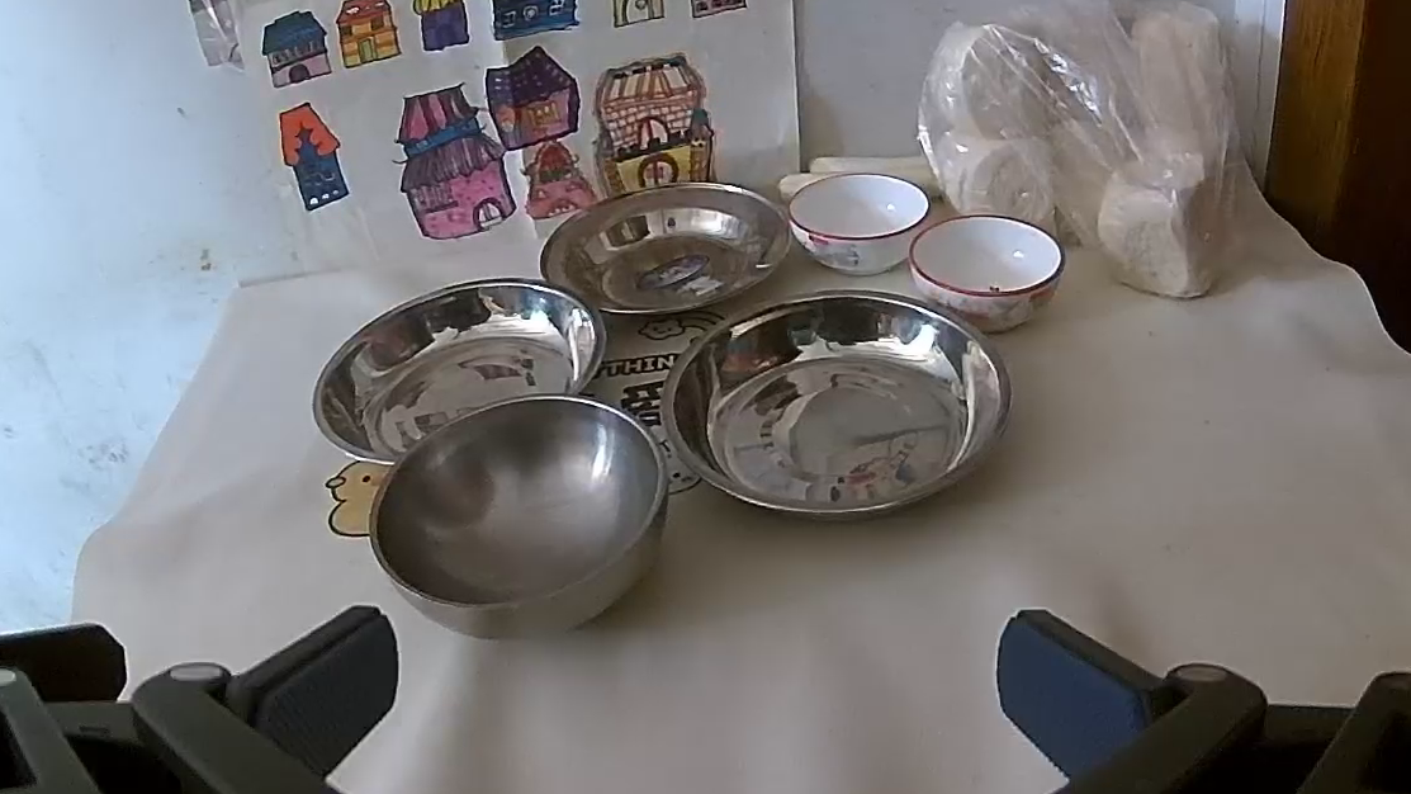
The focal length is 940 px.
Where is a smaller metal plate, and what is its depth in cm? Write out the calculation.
Pixel: (682, 245)
Opposite edges: (541, 269), (788, 230)
Size in the image = √((788 − 541)² + (269 − 230)²) = 250 px
Real size ≈ 15.9 cm
Depth = focal length × real size / size in the image = 940 × 15.9 / 250 = 59.8 cm
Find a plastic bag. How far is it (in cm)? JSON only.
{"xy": [1083, 113], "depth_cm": 49.4}
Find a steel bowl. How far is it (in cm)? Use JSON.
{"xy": [520, 519], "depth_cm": 40.0}
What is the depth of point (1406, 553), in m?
0.336
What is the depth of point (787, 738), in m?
0.333
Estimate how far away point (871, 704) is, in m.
0.339
